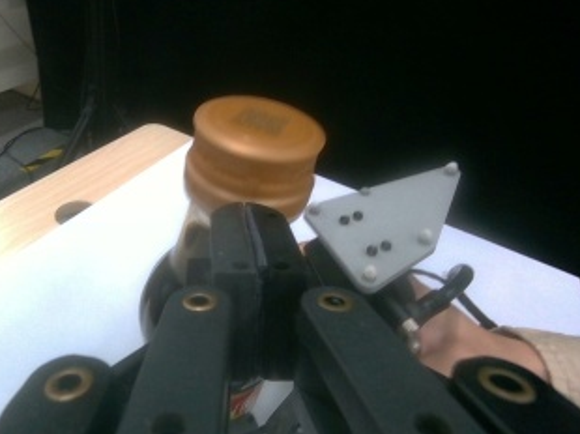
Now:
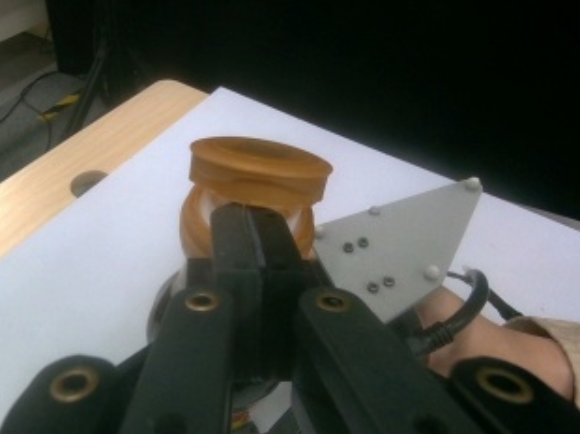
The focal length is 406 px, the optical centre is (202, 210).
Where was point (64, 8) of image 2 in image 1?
[54, 67]
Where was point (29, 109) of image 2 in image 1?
[11, 161]
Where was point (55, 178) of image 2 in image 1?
[38, 207]
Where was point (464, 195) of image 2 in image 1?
[445, 179]
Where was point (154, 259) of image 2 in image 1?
[137, 282]
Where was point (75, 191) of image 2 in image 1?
[59, 219]
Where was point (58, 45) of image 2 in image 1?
[46, 101]
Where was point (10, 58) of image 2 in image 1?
out of view
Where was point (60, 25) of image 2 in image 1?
[49, 82]
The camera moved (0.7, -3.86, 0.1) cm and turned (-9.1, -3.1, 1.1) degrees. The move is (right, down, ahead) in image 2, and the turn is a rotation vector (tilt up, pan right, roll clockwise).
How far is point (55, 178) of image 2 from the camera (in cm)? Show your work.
Same point in image 1: (38, 207)
Lens distortion: small
With the camera's turn undone = (38, 207) rotated by (9.1, 3.1, -1.1) degrees = (60, 146)
Shift in y = 146 - 178 = -32 px
Pixels from centre = 146 - 210 = -64 px
Depth = (focal length * move down - pixels from centre * move ahead) / shift = (406 * (-3.86) - (-64) * 0.1) / (-32) = (-1567.16 - (-6.4)) / (-32) = -1560.76 / (-32) = 48.8 cm
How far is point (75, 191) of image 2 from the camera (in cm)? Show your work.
Same point in image 1: (59, 219)
Lens distortion: small
With the camera's turn undone = (59, 219) rotated by (9.1, 3.1, -1.1) degrees = (82, 157)
Shift in y = 157 - 191 = -34 px
Pixels from centre = 157 - 210 = -53 px
Depth = (focal length * move down - pixels from centre * move ahead) / shift = (406 * (-3.86) - (-53) * 0.1) / (-34) = (-1567.16 - (-5.3)) / (-34) = -1561.86 / (-34) = 45.9 cm
